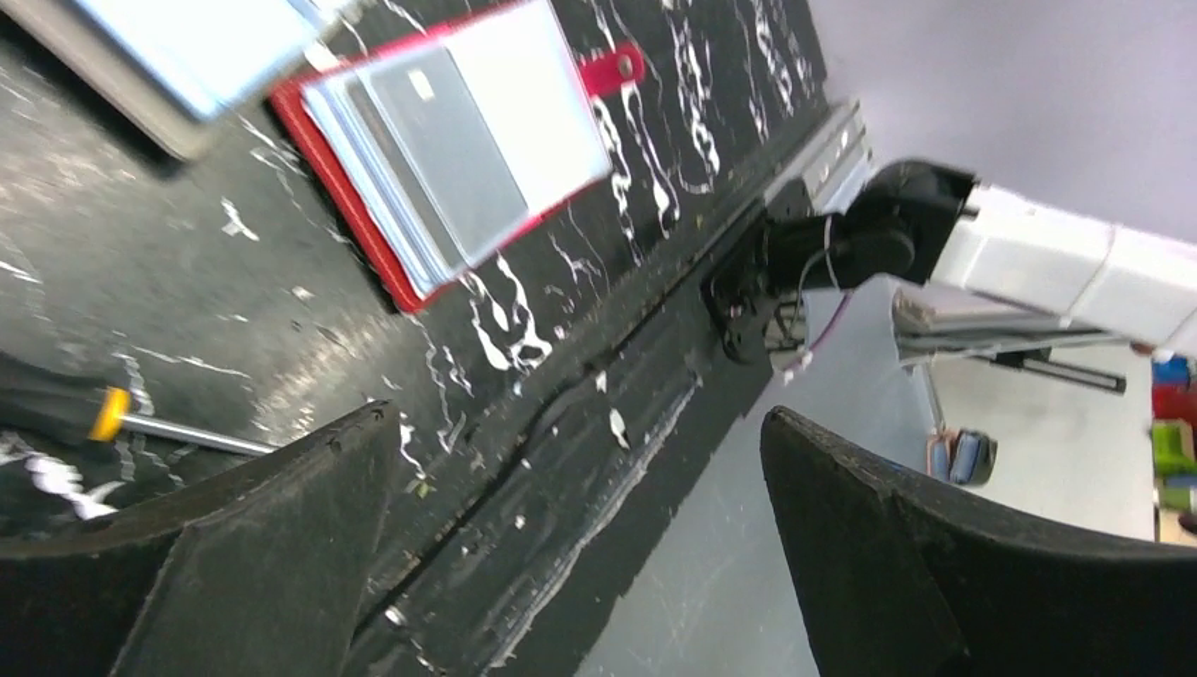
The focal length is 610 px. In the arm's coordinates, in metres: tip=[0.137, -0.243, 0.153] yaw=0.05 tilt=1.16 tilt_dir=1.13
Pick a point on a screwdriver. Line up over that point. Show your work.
Screwdriver: at (68, 408)
Spot straight below the gripper: (322, 403)
Gap right in the image: about -0.082 m
Gap up in the image: about 0.001 m
Image right, in the arm's axes = (cos(yaw), sin(yaw)) = (cos(0.05), sin(0.05)) = (0.999, 0.050)
Image up, in the arm's axes = (-sin(yaw), cos(yaw)) = (-0.050, 0.999)
Move = gap right * image right + gap up * image up = -0.082 * (0.999, 0.050) + 0.001 * (-0.050, 0.999) = (-0.082, -0.003) m
Target = tip + move = (0.137, -0.243) + (-0.082, -0.003) = (0.055, -0.246) m
Distance to move = sqrt((-0.082)^2 + (-0.003)^2) = 0.082 m
Lined up before moving (within 0.02 m)? 0.082 >= 0.02, so no
